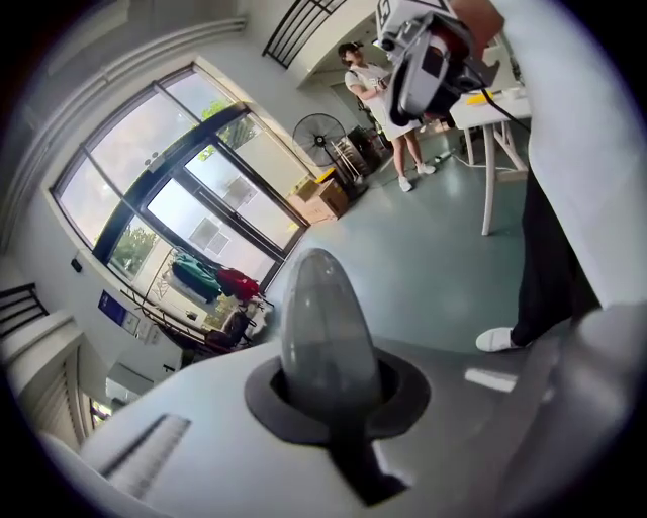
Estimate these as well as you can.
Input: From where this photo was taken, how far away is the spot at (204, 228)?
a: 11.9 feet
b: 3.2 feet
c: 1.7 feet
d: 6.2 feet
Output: d: 6.2 feet
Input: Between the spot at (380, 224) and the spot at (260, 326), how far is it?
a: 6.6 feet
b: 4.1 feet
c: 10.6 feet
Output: a: 6.6 feet
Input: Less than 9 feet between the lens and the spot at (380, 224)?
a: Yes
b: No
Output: a: Yes
